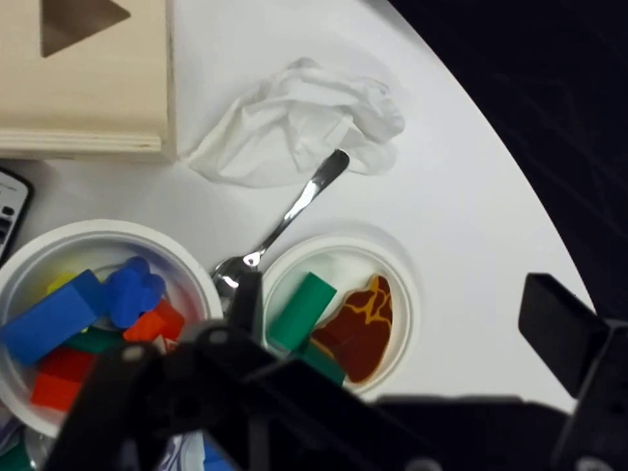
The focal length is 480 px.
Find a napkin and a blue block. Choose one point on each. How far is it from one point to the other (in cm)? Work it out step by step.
Napkin: pixel (315, 112), depth ≈ 36.5 cm
Blue block: pixel (74, 305), depth ≈ 29.9 cm
Difference across the image ≈ 20.5 cm
Depth difference = 36.5 − 29.9 = 6.6 cm
Distance = √(difference across the image² + depth difference²) = √(20.5² + 6.6²) = 21.5 cm
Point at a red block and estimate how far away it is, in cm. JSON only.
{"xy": [69, 364], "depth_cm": 32.5}
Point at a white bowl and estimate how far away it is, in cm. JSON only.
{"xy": [95, 244], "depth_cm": 33.2}
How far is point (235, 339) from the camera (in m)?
0.11
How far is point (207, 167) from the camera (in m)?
0.37
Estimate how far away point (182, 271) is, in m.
0.34
